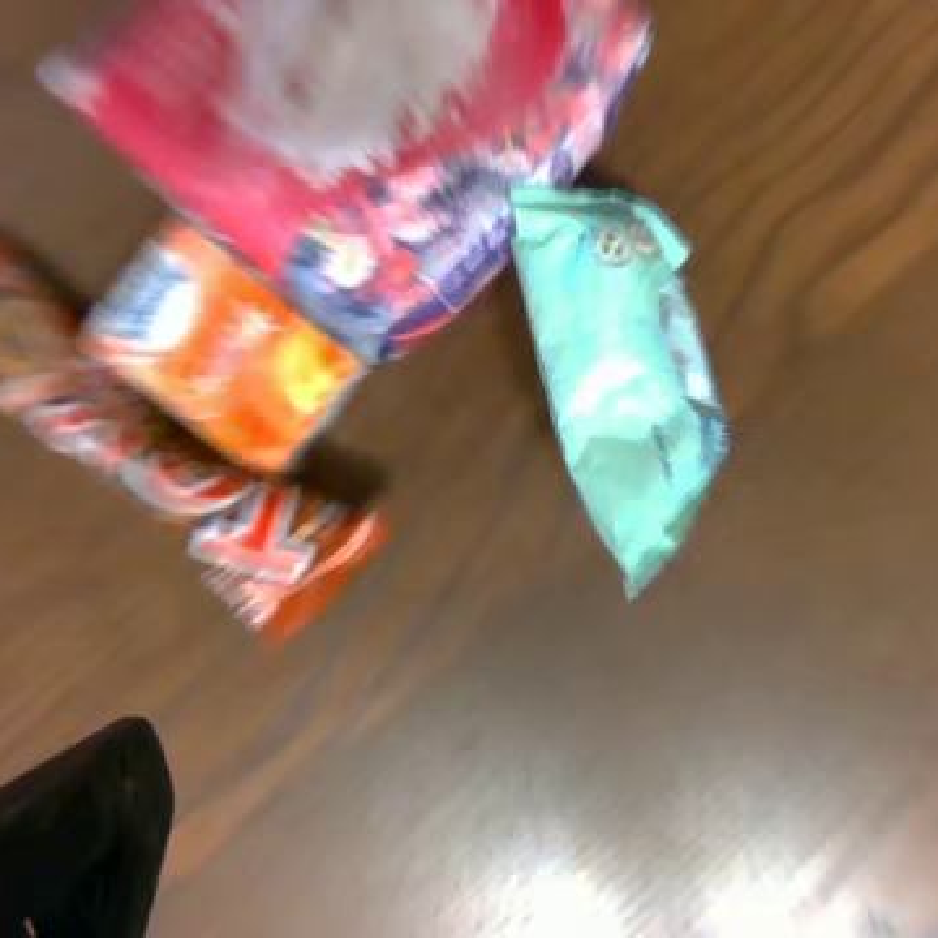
Query: Would a person carrying the pale green packet at pixel (603,251) over to the orange-red snack packet at pixel (196,334) have to move it toward the right or the left side of the photo?
Result: left
Query: Would the orange-red snack packet at pixel (196,334) turn out too wide for fingers spreading to 2 centimeters? True or false?
Result: True
